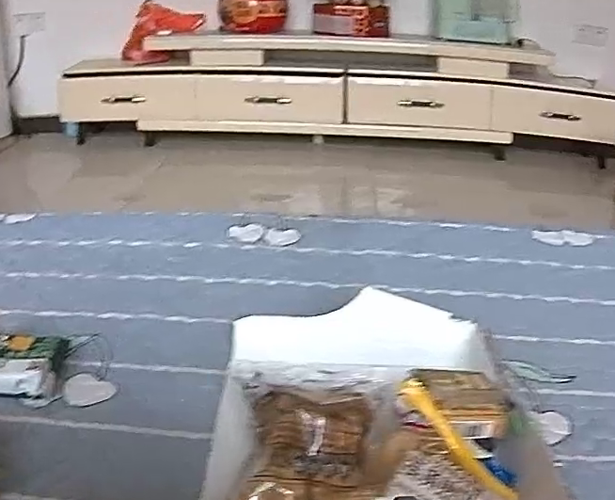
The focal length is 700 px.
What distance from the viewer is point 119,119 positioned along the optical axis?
2.628m

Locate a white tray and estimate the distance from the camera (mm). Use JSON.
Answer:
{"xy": [223, 456], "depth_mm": 361}

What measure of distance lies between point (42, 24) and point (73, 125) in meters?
0.465

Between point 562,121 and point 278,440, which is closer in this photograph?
point 278,440

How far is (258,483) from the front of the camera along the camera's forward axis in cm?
30.9

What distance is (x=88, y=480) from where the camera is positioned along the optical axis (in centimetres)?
33.7

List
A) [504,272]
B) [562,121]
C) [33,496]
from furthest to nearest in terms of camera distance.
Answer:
[562,121] > [504,272] > [33,496]

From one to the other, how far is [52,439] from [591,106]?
2569 millimetres

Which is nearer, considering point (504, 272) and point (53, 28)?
point (504, 272)

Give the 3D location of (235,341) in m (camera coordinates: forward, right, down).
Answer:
(0.445, -0.046, 0.058)

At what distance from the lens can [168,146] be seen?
270.1 centimetres

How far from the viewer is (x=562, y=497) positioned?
0.919ft

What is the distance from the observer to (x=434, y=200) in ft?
7.320

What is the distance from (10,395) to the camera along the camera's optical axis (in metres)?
0.400

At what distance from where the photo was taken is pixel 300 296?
0.532 metres

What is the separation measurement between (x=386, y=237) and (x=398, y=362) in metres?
0.215

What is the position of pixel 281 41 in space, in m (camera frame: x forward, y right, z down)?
(2.518, -0.078, -0.767)

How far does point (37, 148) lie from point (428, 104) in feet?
4.983
